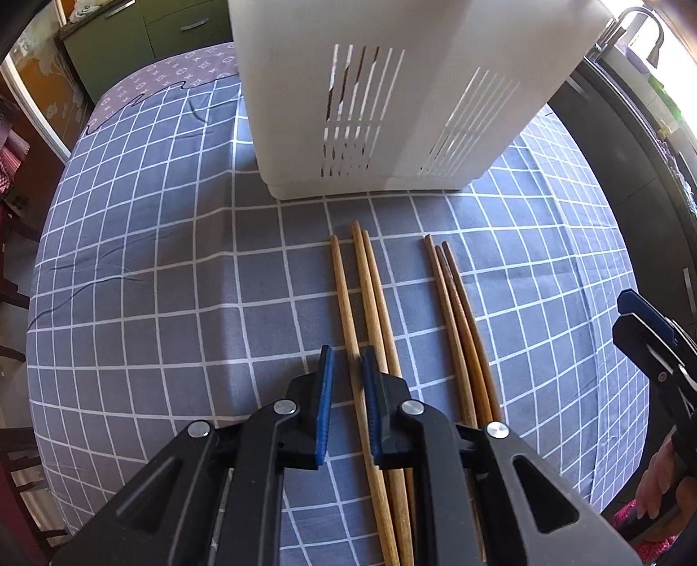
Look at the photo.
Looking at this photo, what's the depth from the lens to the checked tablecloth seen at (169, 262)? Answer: 13.1 cm
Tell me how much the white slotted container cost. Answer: I can't tell the white slotted container's price from a photo.
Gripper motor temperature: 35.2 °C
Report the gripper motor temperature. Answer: 35.2 °C
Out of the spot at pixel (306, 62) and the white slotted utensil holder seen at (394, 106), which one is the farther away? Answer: the white slotted utensil holder seen at (394, 106)
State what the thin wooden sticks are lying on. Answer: The thin wooden sticks are lying on a tablecloth with a grid pattern.
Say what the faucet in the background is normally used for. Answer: Running water into a sink.
